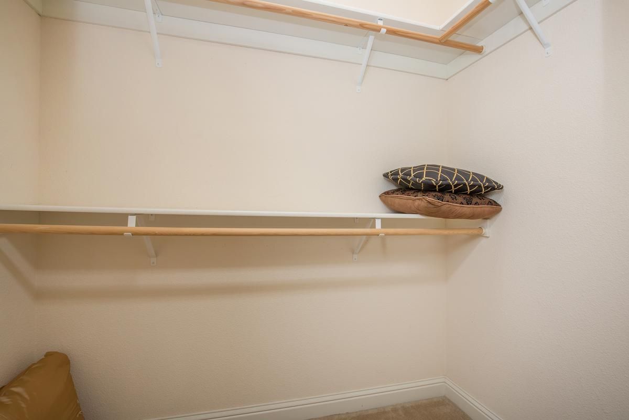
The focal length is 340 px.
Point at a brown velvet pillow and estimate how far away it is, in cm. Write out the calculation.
Position in the image: (440, 203)
Edge pixels: (380, 198), (500, 210)
Size in pixels = √((500 - 380)² + (210 - 198)²) = 121 px
Real size ≈ 43.2 cm
Depth = focal length · real size / size in pixels = 340 · 43.2 / 121 = 121.4 cm
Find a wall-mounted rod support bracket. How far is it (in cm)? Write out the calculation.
Position in the image: (367, 56)
Edge pixels: (356, 91), (380, 19)
Size in pixels = √((380 - 356)² + (91 - 19)²) = 76 px
Real size ≈ 30.3 cm
Depth = focal length · real size / size in pixels = 340 · 30.3 / 76 = 135.6 cm
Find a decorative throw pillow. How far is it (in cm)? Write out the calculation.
Position in the image: (441, 179)
Edge pixels: (382, 174), (502, 186)
Size in pixels = √((502 - 382)² + (186 - 174)²) = 121 px
Real size ≈ 42.5 cm
Depth = focal length · real size / size in pixels = 340 · 42.5 / 121 = 119.4 cm
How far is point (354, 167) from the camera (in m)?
1.408
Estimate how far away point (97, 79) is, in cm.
118.1
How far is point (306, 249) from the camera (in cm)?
135.1
